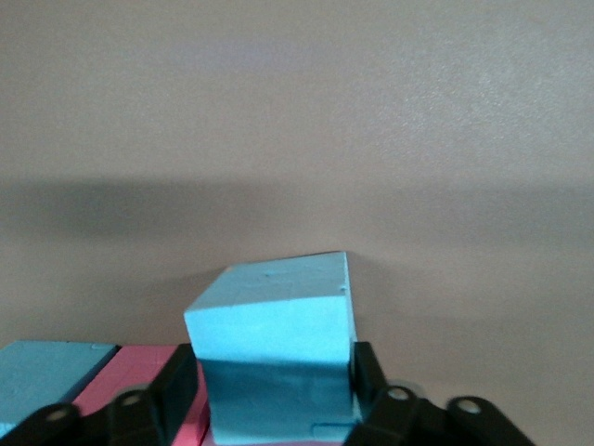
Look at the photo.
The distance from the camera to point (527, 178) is 0.177 m.
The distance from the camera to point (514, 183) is 0.178 m.
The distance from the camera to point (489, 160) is 0.176 m.
